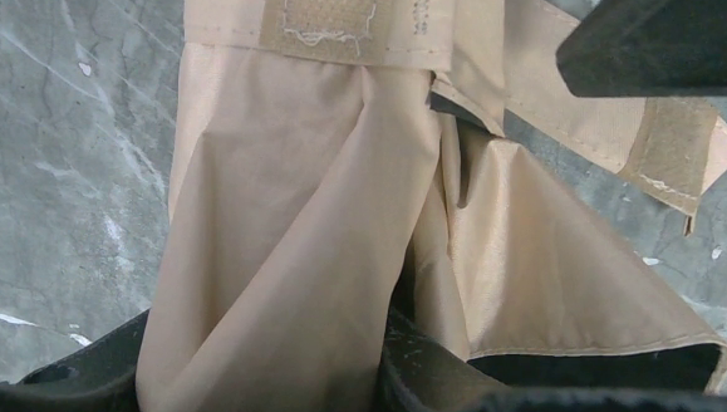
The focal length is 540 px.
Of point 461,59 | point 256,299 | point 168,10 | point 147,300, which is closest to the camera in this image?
point 256,299

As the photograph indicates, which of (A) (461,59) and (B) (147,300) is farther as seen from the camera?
(B) (147,300)

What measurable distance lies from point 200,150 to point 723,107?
0.447 ft

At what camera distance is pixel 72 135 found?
0.468ft

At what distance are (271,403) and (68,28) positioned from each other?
0.115 metres

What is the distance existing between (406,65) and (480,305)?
5.4 cm

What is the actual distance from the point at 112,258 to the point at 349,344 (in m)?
0.104

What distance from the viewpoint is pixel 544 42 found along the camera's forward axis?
13.8 cm

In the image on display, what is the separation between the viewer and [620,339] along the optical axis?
0.101m

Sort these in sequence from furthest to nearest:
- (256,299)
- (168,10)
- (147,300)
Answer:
(147,300)
(168,10)
(256,299)

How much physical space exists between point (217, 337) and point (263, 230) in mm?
19

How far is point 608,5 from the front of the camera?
3.62 inches

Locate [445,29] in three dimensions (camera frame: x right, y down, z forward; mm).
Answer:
(13, -28, 89)

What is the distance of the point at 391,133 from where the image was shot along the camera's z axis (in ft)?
0.287

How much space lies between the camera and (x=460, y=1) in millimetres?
91

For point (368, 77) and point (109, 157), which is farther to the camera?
point (109, 157)

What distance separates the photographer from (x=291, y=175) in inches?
3.30

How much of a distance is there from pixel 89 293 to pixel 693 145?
0.175 m

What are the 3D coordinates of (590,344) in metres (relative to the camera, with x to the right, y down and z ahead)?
(0.042, 0.026, 0.105)

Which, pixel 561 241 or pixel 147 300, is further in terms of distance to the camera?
pixel 147 300

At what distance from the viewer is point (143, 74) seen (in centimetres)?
13.9

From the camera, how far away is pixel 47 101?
0.139m

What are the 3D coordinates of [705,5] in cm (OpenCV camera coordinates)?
(4.8, -2.8, 8.1)
